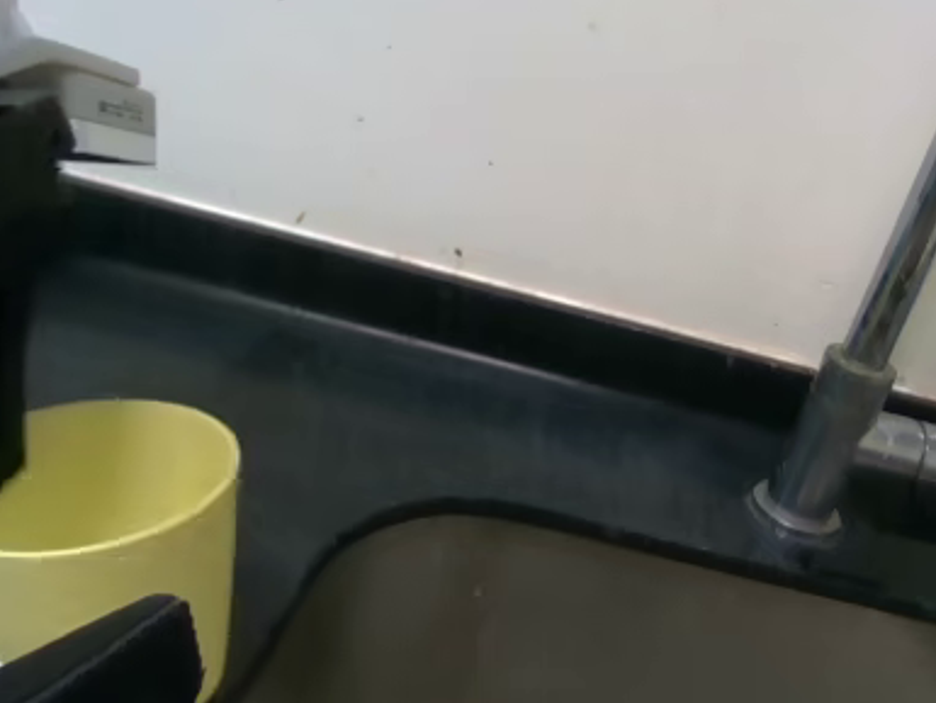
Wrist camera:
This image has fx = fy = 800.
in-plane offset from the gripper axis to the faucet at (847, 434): 12.3 centimeters to the right, 13.2 centimeters down
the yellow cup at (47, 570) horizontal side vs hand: Left
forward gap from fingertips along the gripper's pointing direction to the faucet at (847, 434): 25.5 centimeters
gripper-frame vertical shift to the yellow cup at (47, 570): 6.2 centimeters down
